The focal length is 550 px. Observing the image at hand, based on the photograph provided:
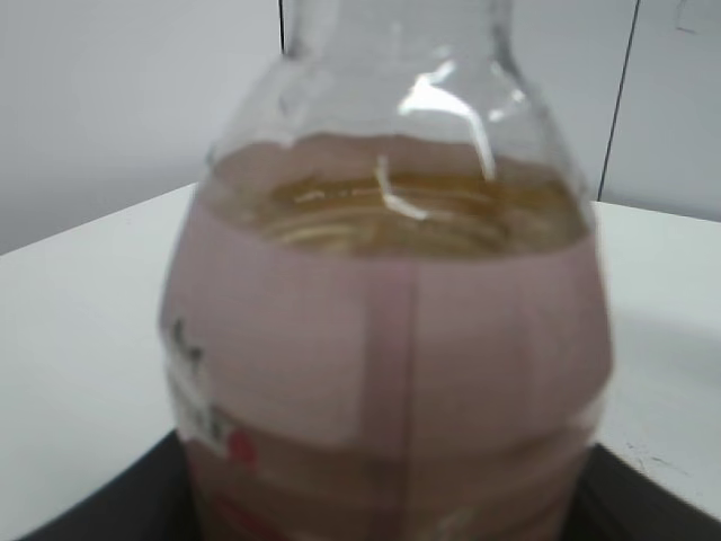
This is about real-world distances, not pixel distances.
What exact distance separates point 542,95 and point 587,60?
0.051m

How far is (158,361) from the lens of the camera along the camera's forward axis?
11.93 inches

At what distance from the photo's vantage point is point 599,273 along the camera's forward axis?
393mm

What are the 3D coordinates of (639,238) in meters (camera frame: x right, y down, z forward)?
(0.221, -0.011, 0.443)

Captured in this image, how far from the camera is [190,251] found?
40.9cm

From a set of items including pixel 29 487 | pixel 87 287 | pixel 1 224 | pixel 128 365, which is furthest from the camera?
pixel 1 224

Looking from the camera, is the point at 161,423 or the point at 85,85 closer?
the point at 161,423

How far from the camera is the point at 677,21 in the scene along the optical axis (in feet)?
1.453

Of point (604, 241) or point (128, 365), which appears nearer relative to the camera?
point (128, 365)

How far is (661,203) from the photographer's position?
513 millimetres

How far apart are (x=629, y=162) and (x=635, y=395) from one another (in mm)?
300

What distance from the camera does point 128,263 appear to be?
409 millimetres

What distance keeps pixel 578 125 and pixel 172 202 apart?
0.386 meters

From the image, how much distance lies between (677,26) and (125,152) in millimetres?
504

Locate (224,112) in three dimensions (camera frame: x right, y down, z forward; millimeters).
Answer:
(-152, -157, 624)

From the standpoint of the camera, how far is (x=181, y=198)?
52.4 cm

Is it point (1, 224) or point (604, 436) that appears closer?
point (604, 436)

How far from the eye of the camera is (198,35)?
0.574m

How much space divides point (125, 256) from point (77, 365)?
135mm

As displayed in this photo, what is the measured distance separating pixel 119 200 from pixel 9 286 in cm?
20.3

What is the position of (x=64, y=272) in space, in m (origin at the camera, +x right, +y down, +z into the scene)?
(-0.209, 0.014, 0.395)

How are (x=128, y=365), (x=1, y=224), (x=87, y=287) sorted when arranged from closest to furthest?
(x=128, y=365)
(x=87, y=287)
(x=1, y=224)

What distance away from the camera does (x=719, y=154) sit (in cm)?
46.9
